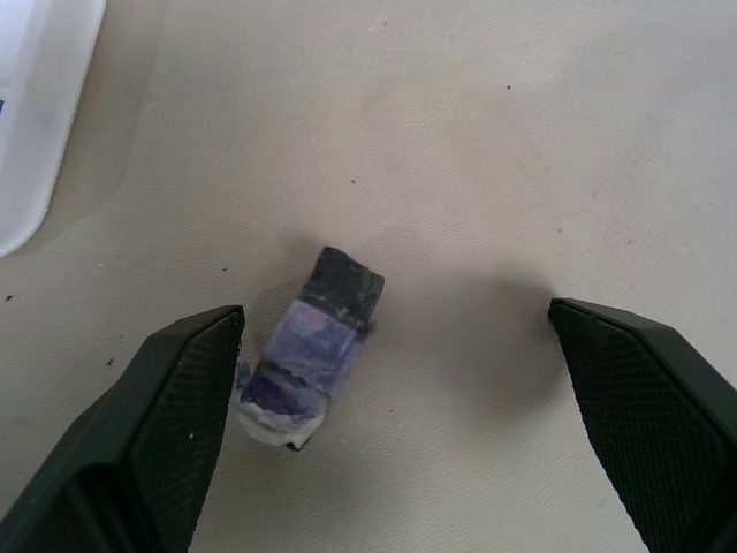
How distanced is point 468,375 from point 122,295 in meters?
0.082

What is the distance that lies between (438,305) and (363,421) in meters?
0.031

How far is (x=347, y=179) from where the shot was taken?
4.32 inches

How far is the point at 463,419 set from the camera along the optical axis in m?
0.099

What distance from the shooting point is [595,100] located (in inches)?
4.49

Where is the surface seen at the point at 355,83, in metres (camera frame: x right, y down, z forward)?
(-0.002, -0.048, 0.114)

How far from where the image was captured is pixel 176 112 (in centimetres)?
11.5

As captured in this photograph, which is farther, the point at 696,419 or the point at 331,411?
the point at 331,411

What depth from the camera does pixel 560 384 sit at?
0.100 metres

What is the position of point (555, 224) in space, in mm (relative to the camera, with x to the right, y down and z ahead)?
(46, -12, 108)

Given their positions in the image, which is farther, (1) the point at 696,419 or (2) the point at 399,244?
(2) the point at 399,244

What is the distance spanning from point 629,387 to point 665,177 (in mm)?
64

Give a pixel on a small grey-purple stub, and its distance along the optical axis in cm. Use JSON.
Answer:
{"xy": [309, 349], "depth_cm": 8.7}

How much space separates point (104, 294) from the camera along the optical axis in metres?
0.106

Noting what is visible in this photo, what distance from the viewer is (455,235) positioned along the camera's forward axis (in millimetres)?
107

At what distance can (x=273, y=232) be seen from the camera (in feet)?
0.358

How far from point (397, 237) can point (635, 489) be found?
66 millimetres
